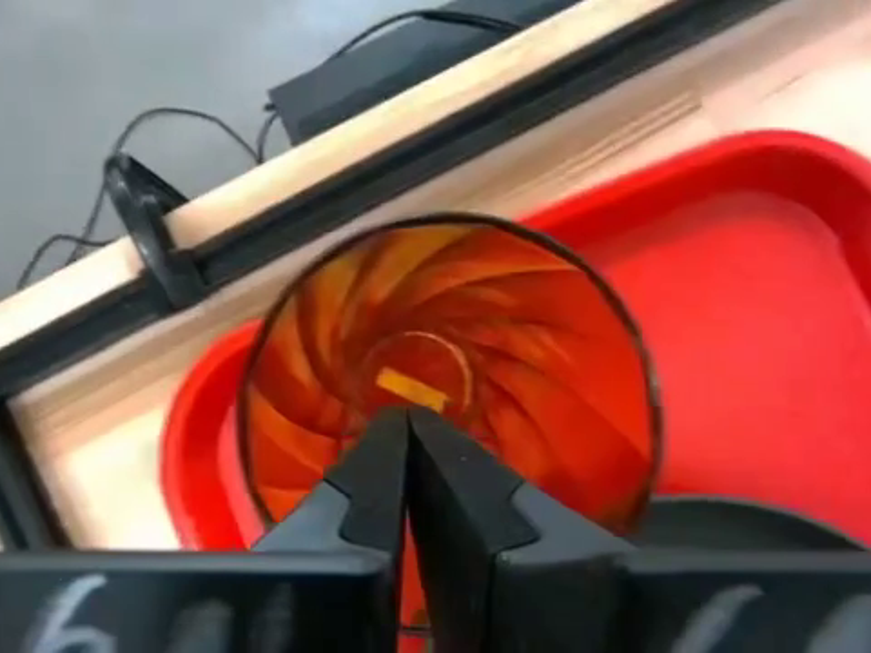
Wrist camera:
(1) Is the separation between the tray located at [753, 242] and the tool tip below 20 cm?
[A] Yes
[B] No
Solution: B
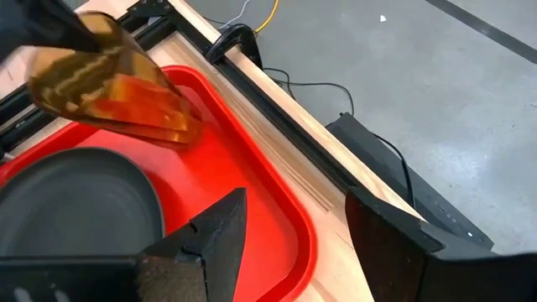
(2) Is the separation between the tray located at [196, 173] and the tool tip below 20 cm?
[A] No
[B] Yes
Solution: A
